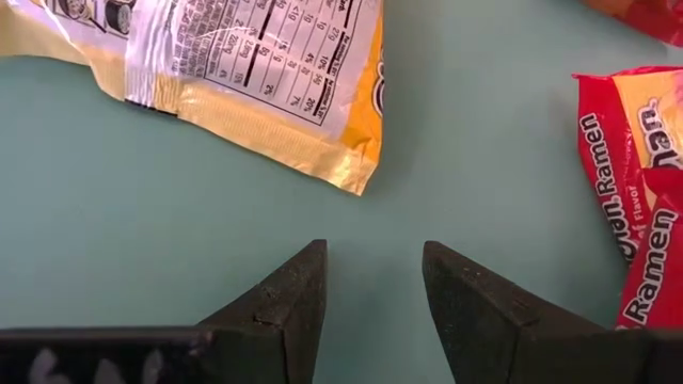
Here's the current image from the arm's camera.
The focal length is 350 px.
Is it true that the red-and-yellow Maruchan ramen packet seen at <630, 100> is anywhere but the right half of the image? Format: JSON
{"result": "no"}
Suppose the image is a map with north at the top. Is the beef packet seen at <663, 22> north of the red-and-yellow Maruchan ramen packet seen at <630, 100>? Format: JSON
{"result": "yes"}
In a left-right flipped copy of this image, is the beef packet seen at <663, 22> to the right or left of the gripper? Format: JSON
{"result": "left"}
Looking at a transparency of this image from its reverse side, is the red-and-yellow Maruchan ramen packet seen at <630, 100> to the right or left? Format: JSON
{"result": "left"}
With y pointing up, when moving the mouse from the red-and-yellow Maruchan ramen packet seen at <630, 100> to the beef packet seen at <663, 22>, is the vertical offset negative or positive? Format: JSON
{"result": "positive"}
